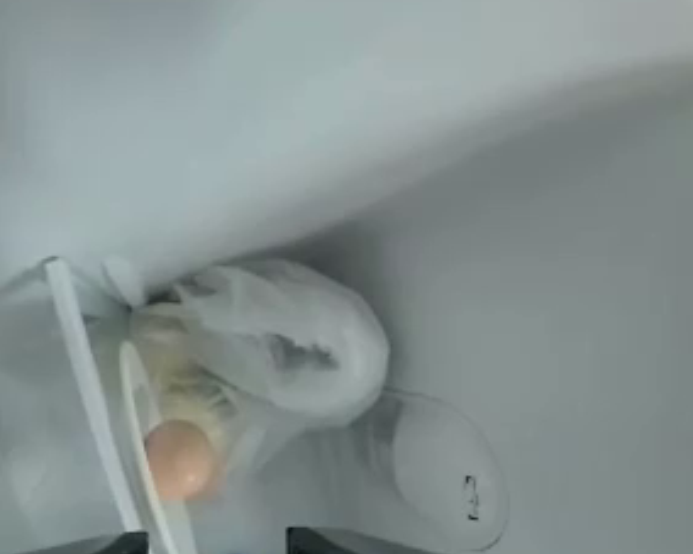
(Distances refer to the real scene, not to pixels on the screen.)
### How much distance lies between the spot at <318, 191> and the spot at <335, 269>, point to point? Roughly is fine. Say it as you would aloud.
Fourteen centimetres

### Would you say the spot at <333, 152> is behind the spot at <318, 191>, depth-wise, from the camera's view?
No

### As seen in the photo, which lies farther from the camera: the spot at <481, 79> or the spot at <276, 372>?
The spot at <276, 372>

### Along the viewing direction, how far away is the spot at <335, 269>? Roughly is fine. Say it as you would aloud.
Thirty-one centimetres

### From the camera, how far is the spot at <50, 184>? Roughly is fine. Say it as you would aloud.
Seven centimetres

### Can you tell how far the spot at <367, 359> is from the camera? Roughly is fine. Say it as you would aloud.
Twenty-three centimetres

### Taking depth into account, what's the distance between the spot at <367, 359> and the spot at <481, 79>? Roughly is fine. Say it as you would aloud.
Seventeen centimetres

